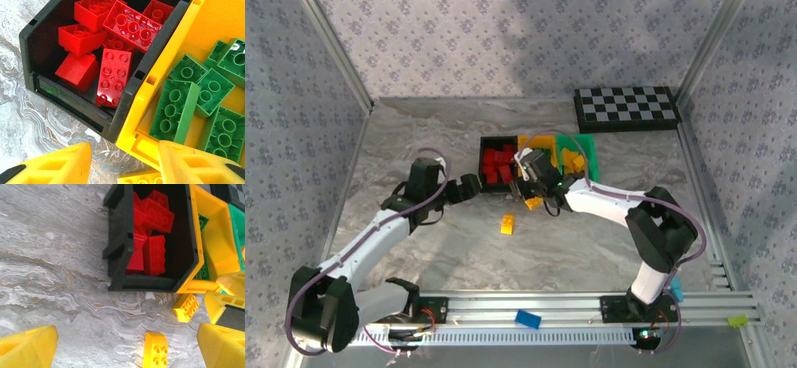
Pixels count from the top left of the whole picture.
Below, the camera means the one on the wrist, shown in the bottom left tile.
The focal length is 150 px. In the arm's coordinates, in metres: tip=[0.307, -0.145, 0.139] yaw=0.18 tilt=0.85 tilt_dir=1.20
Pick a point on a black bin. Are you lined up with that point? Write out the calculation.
Black bin: pixel (118, 249)
Spot straight below the gripper: (78, 323)
Gap right in the image ≈ 0.028 m
Gap up in the image ≈ 0.087 m
Image right, in the arm's axes = (cos(yaw), sin(yaw)) = (cos(0.18), sin(0.18)) = (0.984, 0.179)
Image up, in the arm's axes = (-sin(yaw), cos(yaw)) = (-0.179, 0.984)
Move = gap right · image right + gap up · image up = 0.028 · (0.984, 0.179) + 0.087 · (-0.179, 0.984) = (0.012, 0.091) m
Target = tip + move = (0.307, -0.145) + (0.012, 0.091) = (0.319, -0.054) m
Distance to move = √(0.012² + 0.091²) = 0.092 m
Lined up (within 0.02 m)? 0.092 ≥ 0.02, so no
